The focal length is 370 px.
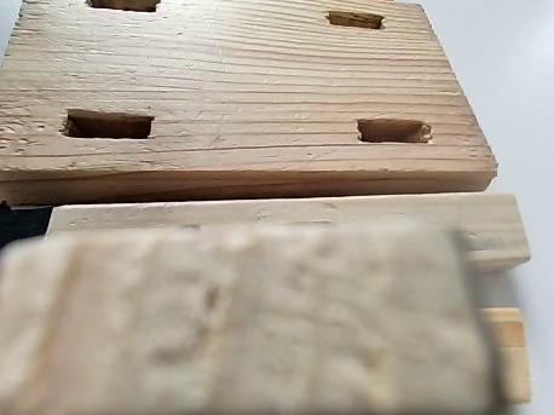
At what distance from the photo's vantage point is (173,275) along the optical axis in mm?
61

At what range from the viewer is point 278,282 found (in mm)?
61

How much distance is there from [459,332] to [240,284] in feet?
0.116

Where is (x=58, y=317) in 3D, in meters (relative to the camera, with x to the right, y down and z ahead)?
(-0.036, 0.018, 0.060)

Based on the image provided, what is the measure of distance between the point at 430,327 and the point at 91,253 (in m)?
0.062

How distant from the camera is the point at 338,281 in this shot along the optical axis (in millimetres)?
62

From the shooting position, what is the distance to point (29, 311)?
61 mm

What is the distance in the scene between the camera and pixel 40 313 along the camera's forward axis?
0.061 meters

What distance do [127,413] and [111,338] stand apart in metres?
0.011

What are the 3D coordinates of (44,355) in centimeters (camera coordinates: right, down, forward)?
(-3.7, 2.3, 5.6)

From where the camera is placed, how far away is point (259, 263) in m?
0.064

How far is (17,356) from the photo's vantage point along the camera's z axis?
5.6 cm

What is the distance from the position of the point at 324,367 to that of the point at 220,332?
0.057ft

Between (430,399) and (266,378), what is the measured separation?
0.080 ft

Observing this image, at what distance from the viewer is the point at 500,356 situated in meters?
0.083

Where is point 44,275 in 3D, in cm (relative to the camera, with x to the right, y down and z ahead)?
(-4.3, 1.3, 6.6)

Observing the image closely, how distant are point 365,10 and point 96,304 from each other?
0.187 m

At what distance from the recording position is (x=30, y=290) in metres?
0.064
